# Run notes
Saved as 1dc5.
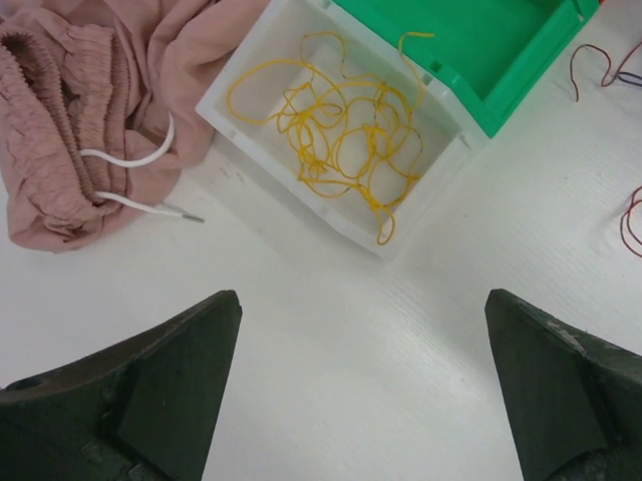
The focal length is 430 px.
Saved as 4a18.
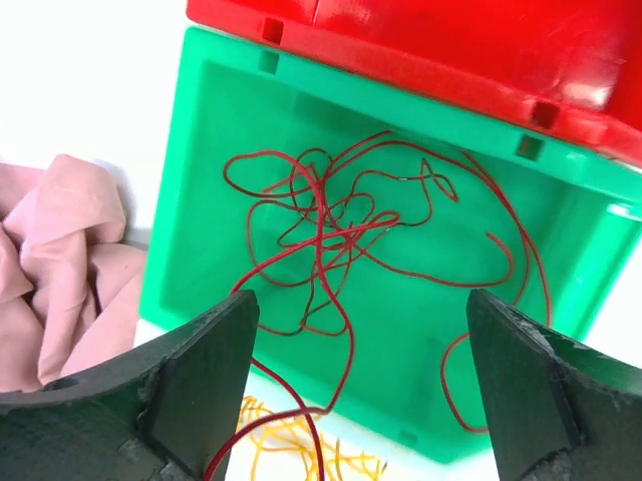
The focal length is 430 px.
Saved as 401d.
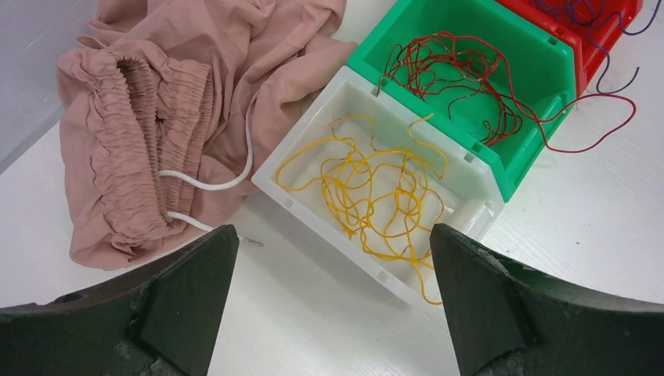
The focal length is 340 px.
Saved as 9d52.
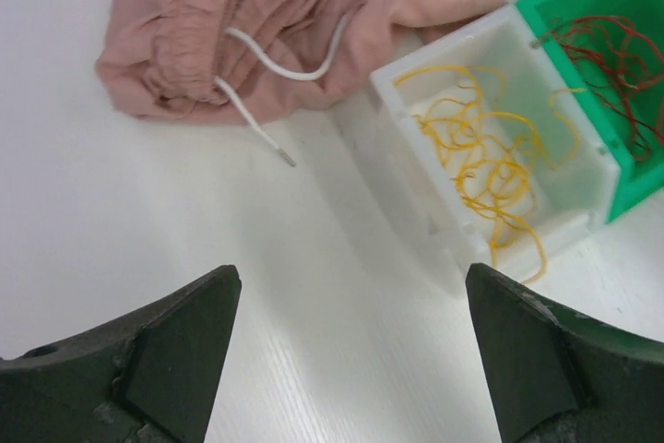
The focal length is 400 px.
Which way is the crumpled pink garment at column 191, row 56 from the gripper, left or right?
Left
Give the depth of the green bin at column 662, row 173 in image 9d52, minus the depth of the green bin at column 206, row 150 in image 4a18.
14.1 cm
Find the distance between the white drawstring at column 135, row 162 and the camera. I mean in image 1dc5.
35.1 cm
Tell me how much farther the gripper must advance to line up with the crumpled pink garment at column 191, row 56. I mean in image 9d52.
17.9 cm
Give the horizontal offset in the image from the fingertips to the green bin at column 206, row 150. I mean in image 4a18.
Left 6.1 cm
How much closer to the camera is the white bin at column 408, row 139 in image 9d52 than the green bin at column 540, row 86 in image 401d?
4.1 cm
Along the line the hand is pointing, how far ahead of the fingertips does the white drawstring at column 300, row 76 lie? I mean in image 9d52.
18.8 cm
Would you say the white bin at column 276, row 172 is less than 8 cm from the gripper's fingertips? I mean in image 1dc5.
Nope
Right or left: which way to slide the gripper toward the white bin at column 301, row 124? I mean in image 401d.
Left
